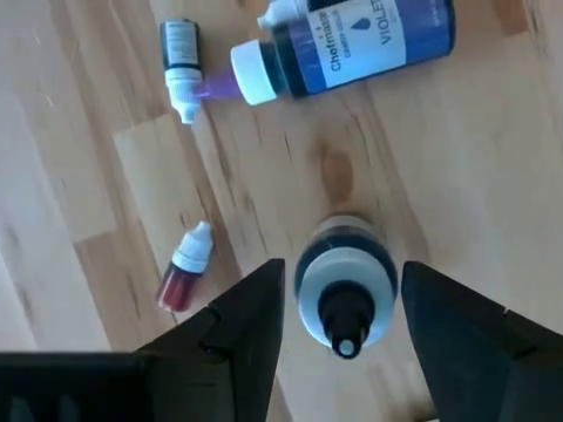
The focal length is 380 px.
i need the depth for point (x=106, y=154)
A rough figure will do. Roughly 21 centimetres.
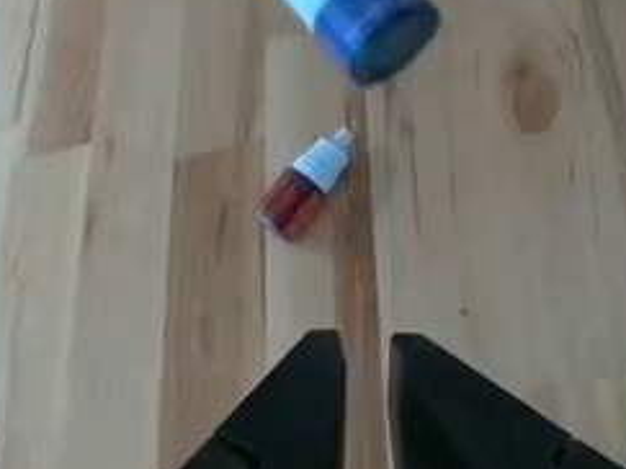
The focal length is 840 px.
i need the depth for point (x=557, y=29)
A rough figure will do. Roughly 32 centimetres.
